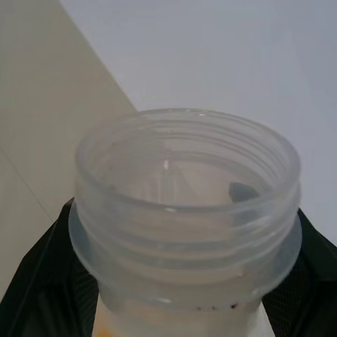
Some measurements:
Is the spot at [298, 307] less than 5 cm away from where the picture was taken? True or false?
False.

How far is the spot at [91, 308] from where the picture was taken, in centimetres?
Approx. 7.1 cm.

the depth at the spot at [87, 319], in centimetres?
Approx. 6.9 cm.

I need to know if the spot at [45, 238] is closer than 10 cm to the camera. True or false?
True.

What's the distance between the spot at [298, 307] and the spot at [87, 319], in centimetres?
Approx. 5.2 cm.

